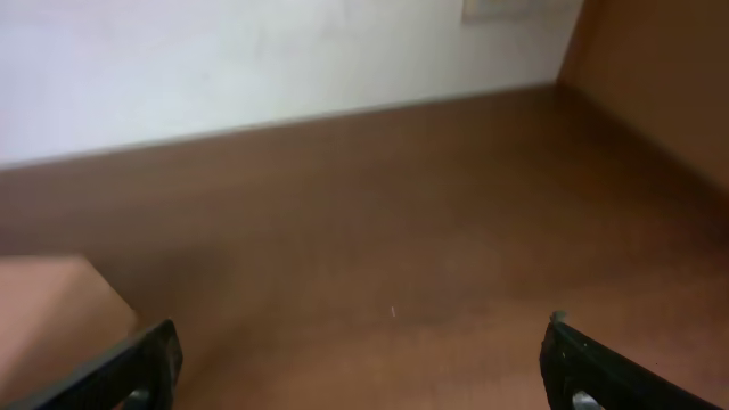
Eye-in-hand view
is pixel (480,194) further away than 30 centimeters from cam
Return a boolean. True
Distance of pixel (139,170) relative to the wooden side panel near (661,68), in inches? 31.8 inches.
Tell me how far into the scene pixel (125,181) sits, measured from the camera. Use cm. 54.9 centimeters.
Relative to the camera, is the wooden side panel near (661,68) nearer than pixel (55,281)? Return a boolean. False
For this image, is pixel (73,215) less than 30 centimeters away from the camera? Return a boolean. False
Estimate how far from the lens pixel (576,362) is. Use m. 0.079 meters.
